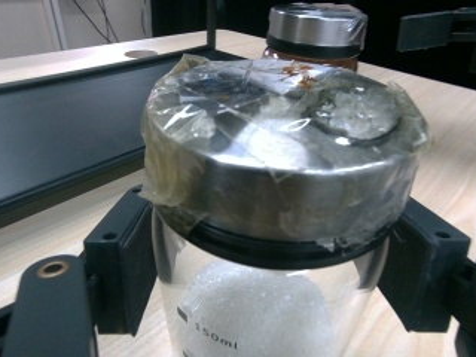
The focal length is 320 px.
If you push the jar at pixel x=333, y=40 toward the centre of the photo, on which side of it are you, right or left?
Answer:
right
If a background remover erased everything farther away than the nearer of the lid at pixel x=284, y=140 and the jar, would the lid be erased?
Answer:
no
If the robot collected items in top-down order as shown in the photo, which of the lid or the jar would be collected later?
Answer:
the lid
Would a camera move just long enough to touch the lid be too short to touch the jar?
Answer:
yes
